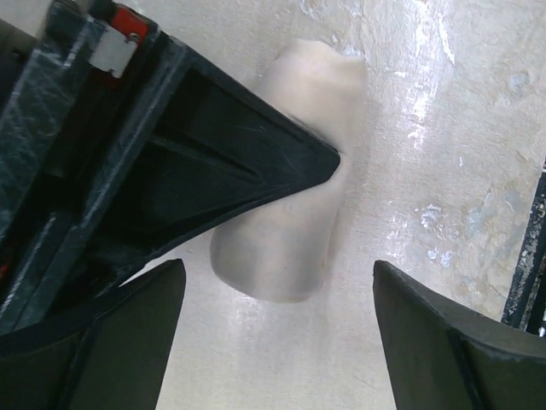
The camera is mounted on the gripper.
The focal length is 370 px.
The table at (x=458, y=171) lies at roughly 18.1 cm from the camera.
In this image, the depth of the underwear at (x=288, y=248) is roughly 15.4 cm.
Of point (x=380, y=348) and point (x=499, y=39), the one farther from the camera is point (x=380, y=348).
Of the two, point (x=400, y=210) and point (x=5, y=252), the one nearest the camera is point (x=5, y=252).
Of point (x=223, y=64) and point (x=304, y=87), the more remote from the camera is point (x=223, y=64).
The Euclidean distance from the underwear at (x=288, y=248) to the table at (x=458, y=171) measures 9.8 cm.
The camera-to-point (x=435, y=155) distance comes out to 17.9 cm.
